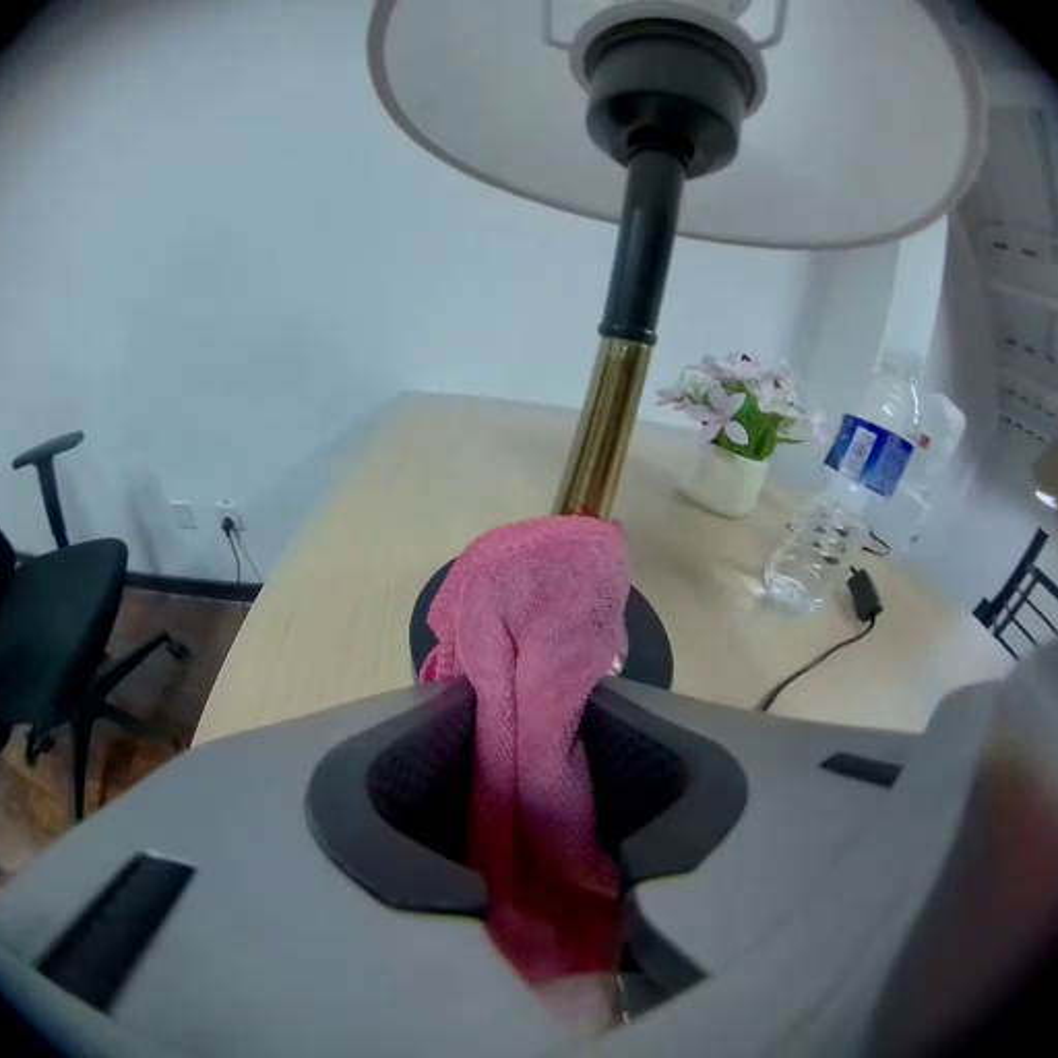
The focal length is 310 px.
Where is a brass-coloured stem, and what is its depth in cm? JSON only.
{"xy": [587, 486], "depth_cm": 10.0}
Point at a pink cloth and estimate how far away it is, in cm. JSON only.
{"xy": [527, 608], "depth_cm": 9.7}
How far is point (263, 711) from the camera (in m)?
0.102
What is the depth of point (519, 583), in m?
0.098
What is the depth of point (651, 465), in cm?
46.7
